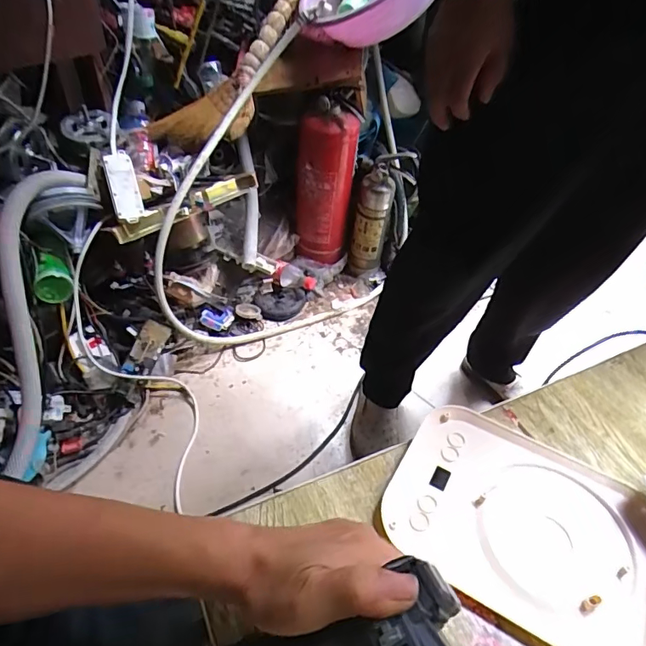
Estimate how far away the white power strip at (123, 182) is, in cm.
95.5
